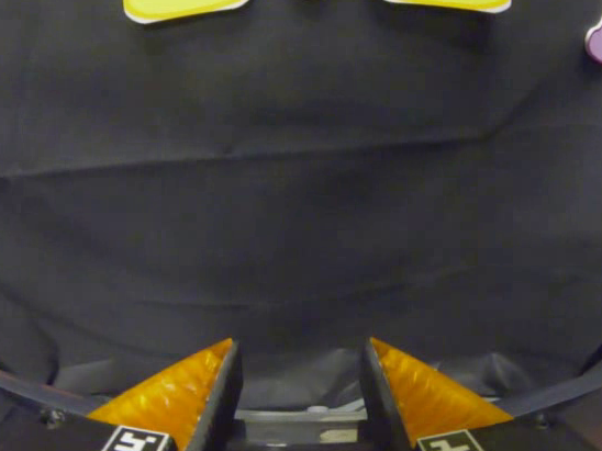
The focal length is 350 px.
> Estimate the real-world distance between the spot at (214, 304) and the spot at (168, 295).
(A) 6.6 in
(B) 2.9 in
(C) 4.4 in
(B)
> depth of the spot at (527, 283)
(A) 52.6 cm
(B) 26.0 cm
(A)
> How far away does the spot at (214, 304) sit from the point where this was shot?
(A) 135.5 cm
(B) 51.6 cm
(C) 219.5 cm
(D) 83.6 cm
(B)
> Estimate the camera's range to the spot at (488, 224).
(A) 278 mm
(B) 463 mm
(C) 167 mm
(B)
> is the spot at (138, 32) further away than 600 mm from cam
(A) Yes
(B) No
(B)
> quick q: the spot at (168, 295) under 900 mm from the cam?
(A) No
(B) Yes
(B)
